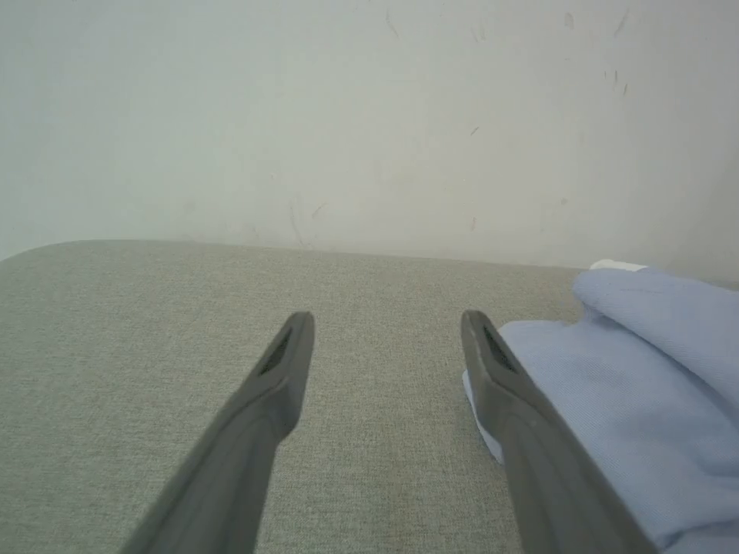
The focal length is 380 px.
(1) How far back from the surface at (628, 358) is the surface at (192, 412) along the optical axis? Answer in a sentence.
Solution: The range offset of the surface at (192, 412) beyond the surface at (628, 358) is 1.7 inches.
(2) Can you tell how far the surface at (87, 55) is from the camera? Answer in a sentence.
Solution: The camera sees the surface at (87, 55) at a depth of 18.1 inches.
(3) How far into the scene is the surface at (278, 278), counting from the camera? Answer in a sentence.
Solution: The camera sees the surface at (278, 278) at a depth of 15.0 inches.
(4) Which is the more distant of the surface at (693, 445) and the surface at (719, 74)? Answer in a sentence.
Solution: Comparing the surface at (719, 74) and the surface at (693, 445), the more distant object is the surface at (719, 74).
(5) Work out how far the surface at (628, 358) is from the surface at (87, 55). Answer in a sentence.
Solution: distance from the surface at (628, 358) to the surface at (87, 55) is roughly 24.6 inches
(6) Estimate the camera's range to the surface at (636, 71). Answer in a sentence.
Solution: The picture puts the surface at (636, 71) at a depth of 17.1 inches.
